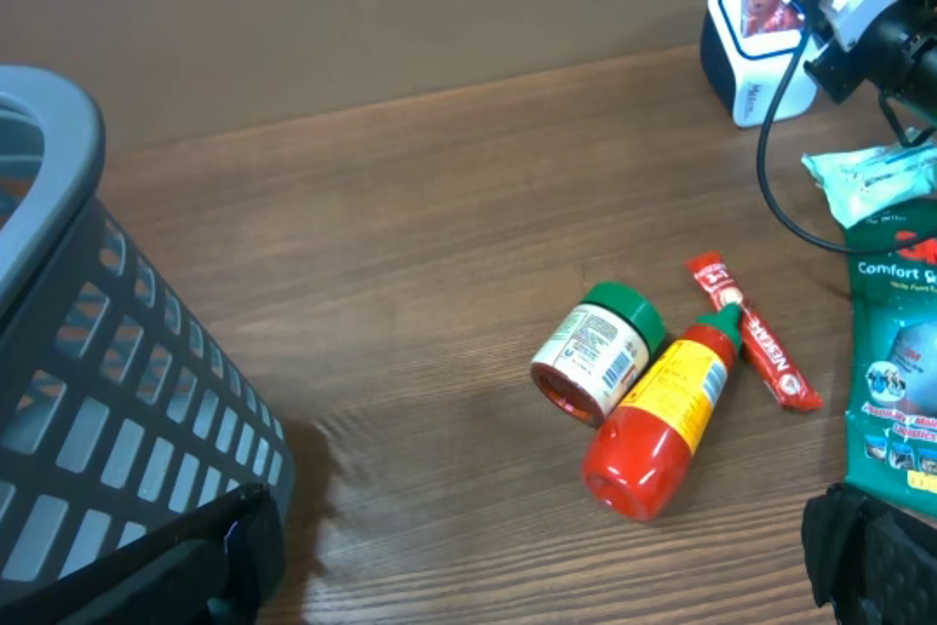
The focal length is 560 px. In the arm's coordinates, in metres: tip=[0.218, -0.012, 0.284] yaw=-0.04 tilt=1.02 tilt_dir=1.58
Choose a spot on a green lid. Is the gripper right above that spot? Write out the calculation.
Green lid: pixel (609, 296)
Going straight down, the gripper lands at: (585, 624)
Offset right in the image ≈ 0.024 m
Offset up in the image ≈ 0.199 m
Image right, in the arm's axes = (cos(yaw), sin(yaw)) = (cos(-0.04), sin(-0.04)) = (0.999, -0.040)
Image up, in the arm's axes = (-sin(yaw), cos(yaw)) = (0.040, 0.999)
Move = offset right * image right + offset up * image up = 0.024 * (0.999, -0.040) + 0.199 * (0.040, 0.999) = (0.032, 0.198) m
New position = tip + move = (0.218, -0.012) + (0.032, 0.198) = (0.250, 0.186) m
Length of the move = sqrt(0.032^2 + 0.198^2) = 0.201 m
Lined up (within 0.02 m)? 0.201 >= 0.02, so no
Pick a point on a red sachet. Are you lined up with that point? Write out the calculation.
Red sachet: pixel (767, 356)
Going straight down, the gripper lands at: (585, 624)
Offset right in the image ≈ 0.141 m
Offset up in the image ≈ 0.175 m
Image right, in the arm's axes = (cos(yaw), sin(yaw)) = (cos(-0.04), sin(-0.04)) = (0.999, -0.040)
Image up, in the arm's axes = (-sin(yaw), cos(yaw)) = (0.040, 0.999)
Move = offset right * image right + offset up * image up = 0.141 * (0.999, -0.040) + 0.175 * (0.040, 0.999) = (0.148, 0.169) m
New position = tip + move = (0.218, -0.012) + (0.148, 0.169) = (0.366, 0.157) m
Length of the move = sqrt(0.148^2 + 0.169^2) = 0.225 m
Lined up (within 0.02 m)? 0.225 >= 0.02, so no
